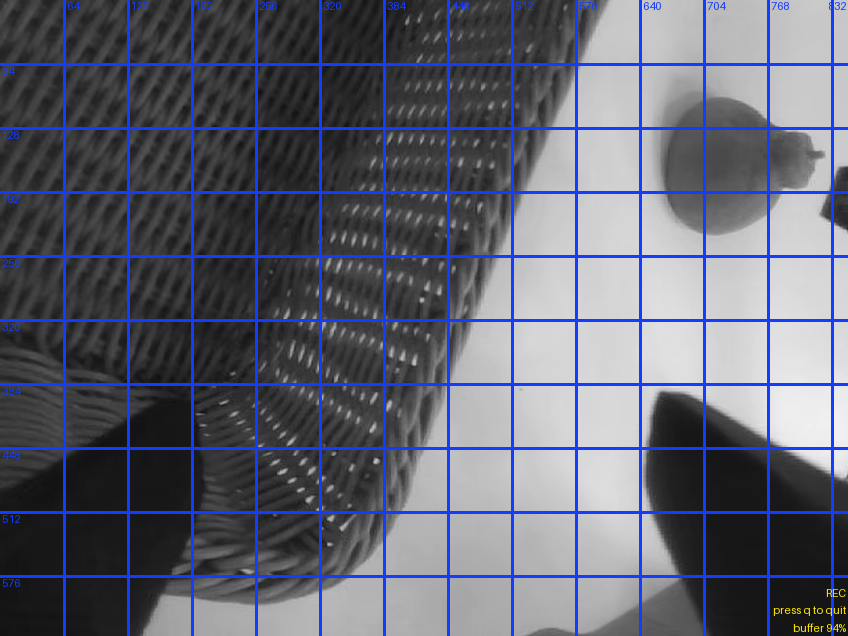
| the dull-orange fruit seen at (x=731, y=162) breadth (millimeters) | 69 |
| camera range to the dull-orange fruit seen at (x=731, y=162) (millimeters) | 382 |
